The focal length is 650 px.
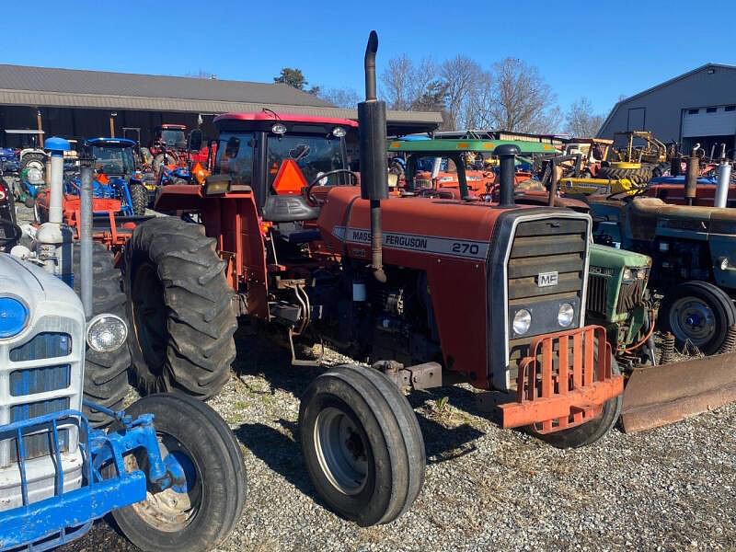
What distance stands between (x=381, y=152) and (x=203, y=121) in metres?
3.81

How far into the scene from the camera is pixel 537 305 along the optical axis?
11.3 ft

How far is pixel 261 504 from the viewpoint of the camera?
3.29 m

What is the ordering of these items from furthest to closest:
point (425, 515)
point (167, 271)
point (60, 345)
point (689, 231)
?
point (689, 231) → point (167, 271) → point (425, 515) → point (60, 345)

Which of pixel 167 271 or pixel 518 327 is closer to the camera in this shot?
pixel 518 327

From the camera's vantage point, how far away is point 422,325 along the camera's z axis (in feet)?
12.7

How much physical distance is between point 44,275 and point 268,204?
2545 mm

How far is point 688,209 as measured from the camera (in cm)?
674

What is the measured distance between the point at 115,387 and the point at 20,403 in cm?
109

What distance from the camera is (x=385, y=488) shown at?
2904 mm

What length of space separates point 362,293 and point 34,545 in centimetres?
230

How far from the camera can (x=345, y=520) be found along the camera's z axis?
315 centimetres

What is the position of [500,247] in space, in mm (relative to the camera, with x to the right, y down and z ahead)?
(666, -141, 3258)

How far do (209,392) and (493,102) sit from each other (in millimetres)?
49128

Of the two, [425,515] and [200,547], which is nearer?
[200,547]

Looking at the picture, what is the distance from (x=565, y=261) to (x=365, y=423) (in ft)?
4.76

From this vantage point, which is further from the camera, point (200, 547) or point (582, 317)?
point (582, 317)

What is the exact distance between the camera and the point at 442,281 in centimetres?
354

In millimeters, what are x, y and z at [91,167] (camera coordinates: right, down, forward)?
(-1204, -471, 2834)

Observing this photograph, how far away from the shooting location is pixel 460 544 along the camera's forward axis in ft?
9.81

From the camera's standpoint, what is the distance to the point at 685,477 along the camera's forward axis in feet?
12.1

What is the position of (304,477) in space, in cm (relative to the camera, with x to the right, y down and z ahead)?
(-35, 111, 357)

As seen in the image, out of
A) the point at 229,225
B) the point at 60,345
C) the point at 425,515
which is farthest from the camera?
the point at 229,225
